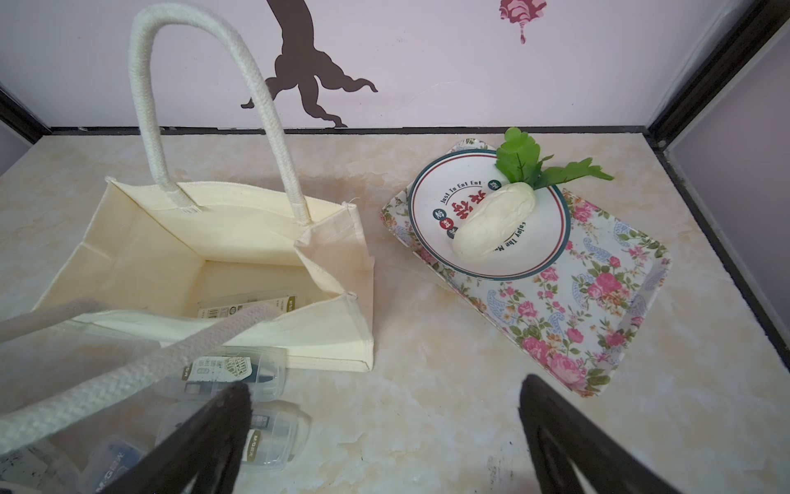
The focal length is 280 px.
In a left-right flipped copy of this image, is the white radish to the right or left of the gripper? Left.
If the wrist turned the camera away from the floral tray at (572, 313), would it be turning left or right? Left.
In a per-half count of items, which half's total, left or right, does the cream canvas bag at (185, 244) not add to? Right.
